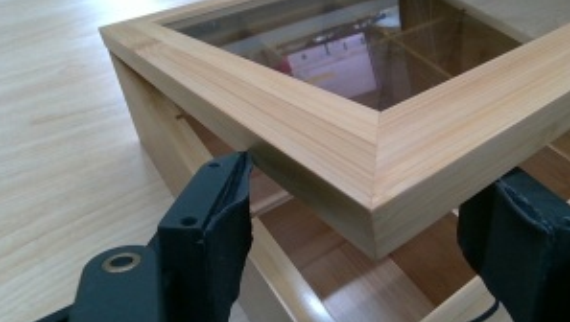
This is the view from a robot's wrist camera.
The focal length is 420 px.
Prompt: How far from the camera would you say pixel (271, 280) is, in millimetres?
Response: 140

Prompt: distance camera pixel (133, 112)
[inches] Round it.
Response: 11

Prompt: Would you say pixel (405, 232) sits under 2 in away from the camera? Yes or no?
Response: no

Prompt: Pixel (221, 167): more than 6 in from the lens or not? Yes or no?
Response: no

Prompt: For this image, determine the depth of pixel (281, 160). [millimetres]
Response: 92

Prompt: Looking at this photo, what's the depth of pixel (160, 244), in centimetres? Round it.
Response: 7

